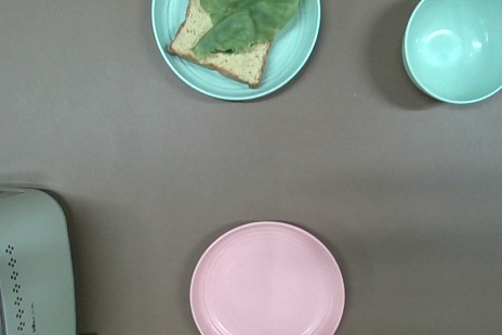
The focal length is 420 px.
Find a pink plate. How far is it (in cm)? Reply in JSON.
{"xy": [267, 283], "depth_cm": 55.8}
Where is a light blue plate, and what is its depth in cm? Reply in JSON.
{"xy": [294, 43], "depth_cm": 50.5}
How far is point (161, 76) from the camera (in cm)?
52.3
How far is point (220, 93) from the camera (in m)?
0.51
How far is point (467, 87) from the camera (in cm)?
49.8
